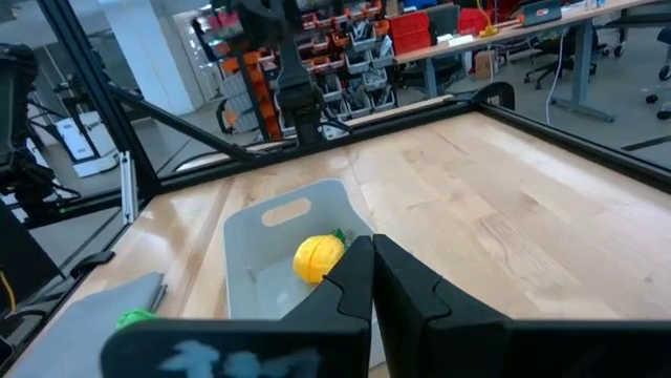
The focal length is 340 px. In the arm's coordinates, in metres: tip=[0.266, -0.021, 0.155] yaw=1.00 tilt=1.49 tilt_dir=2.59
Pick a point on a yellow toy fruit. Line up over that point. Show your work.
Yellow toy fruit: pixel (320, 251)
Where the gripper would land: below the picture
Gap right in the picture ≈ -0.061 m
Gap up in the picture ≈ 0.202 m
Picture right, in the arm's axes = (cos(yaw), sin(yaw)) = (cos(1.00), sin(1.00)) = (0.540, 0.841)
Picture up, in the arm's axes = (-sin(yaw), cos(yaw)) = (-0.841, 0.540)
Move = gap right × picture right + gap up × picture up = -0.061 × (0.540, 0.841) + 0.202 × (-0.841, 0.540) = (-0.203, 0.058) m
New position = tip + move = (0.266, -0.021) + (-0.203, 0.058) = (0.063, 0.037) m
Length of the move = √((-0.203)² + 0.058²) = 0.211 m
Lined up already (within 0.02 m)? 0.211 ≥ 0.02, so no
